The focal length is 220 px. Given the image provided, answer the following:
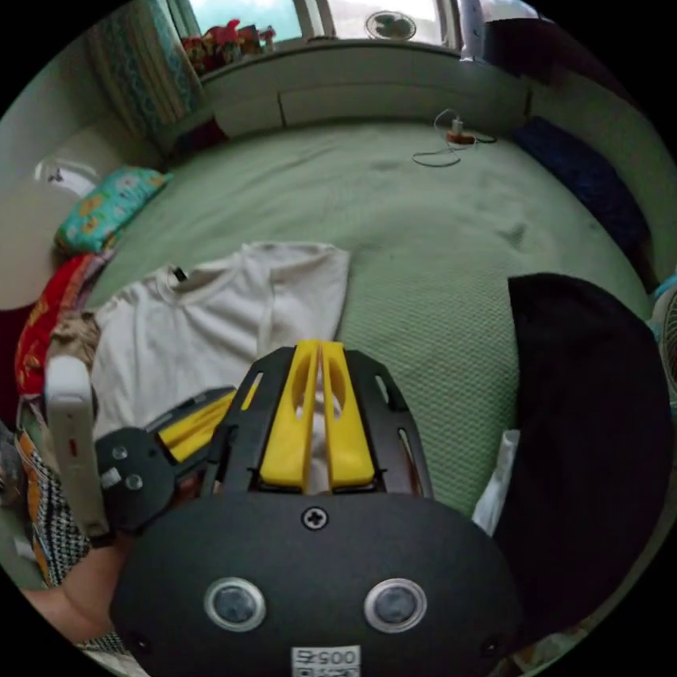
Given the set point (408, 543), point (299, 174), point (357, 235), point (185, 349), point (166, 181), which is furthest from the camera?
point (166, 181)

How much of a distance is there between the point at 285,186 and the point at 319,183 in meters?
0.084

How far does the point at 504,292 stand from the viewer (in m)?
0.262

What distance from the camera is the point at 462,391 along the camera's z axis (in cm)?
21.3

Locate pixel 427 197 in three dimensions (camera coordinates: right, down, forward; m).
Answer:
(0.183, -0.288, 0.388)

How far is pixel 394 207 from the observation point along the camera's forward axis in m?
0.372

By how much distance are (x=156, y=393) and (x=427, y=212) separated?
0.543 metres

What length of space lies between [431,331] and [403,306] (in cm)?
4.7

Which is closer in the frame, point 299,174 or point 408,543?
point 408,543

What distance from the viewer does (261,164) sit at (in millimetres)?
581

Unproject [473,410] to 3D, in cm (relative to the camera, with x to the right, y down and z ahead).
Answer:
(14.3, 7.3, 20.2)

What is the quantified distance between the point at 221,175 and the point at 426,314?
2.684 feet

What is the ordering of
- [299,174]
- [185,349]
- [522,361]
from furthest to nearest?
[299,174] > [185,349] > [522,361]

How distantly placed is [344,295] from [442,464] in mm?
225

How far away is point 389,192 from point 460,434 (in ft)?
1.480

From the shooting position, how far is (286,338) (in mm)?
263

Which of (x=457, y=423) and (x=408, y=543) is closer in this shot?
(x=408, y=543)

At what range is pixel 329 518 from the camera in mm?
42

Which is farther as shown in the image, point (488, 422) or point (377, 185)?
point (377, 185)

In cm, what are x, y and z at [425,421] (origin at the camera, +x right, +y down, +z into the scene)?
(8.9, 8.2, 20.7)

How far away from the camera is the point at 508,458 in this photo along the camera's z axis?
0.438 feet

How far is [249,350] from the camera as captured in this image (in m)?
0.268

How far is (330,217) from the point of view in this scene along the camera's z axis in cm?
37.3
